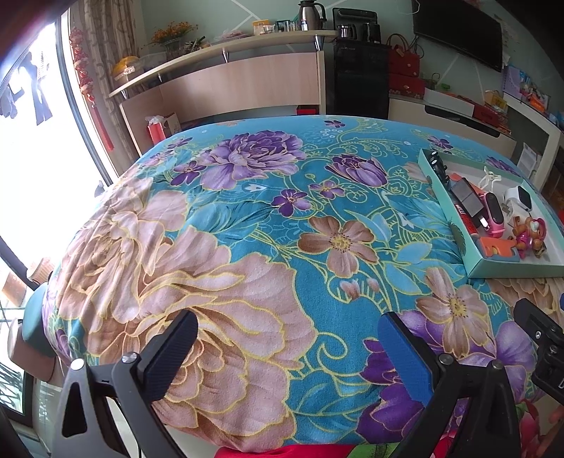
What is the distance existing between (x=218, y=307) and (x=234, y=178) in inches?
7.68

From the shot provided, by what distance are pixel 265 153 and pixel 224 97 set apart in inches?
52.92

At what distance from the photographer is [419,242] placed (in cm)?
19.3

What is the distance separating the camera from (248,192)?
0.882 ft

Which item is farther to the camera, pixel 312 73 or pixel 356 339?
pixel 312 73

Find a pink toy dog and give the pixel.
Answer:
(531, 230)

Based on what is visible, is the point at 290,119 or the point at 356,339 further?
the point at 290,119

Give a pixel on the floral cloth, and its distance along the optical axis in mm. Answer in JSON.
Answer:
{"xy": [246, 211], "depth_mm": 243}

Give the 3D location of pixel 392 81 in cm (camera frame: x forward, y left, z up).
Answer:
(100.7, -72.5, 113.6)

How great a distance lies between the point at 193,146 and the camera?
404 millimetres

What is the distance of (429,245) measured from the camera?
189mm

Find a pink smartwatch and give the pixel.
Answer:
(494, 211)

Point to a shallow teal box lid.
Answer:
(507,272)

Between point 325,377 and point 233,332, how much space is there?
0.252 ft

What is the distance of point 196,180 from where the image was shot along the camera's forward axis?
304 mm

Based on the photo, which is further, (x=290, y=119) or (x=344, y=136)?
(x=290, y=119)

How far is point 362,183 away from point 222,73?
148.0cm

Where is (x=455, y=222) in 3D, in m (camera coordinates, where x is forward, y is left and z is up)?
(0.186, -0.189, 0.030)

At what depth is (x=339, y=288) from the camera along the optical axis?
172 millimetres

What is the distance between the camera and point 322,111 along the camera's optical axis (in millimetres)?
914

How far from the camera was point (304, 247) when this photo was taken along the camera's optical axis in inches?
7.98
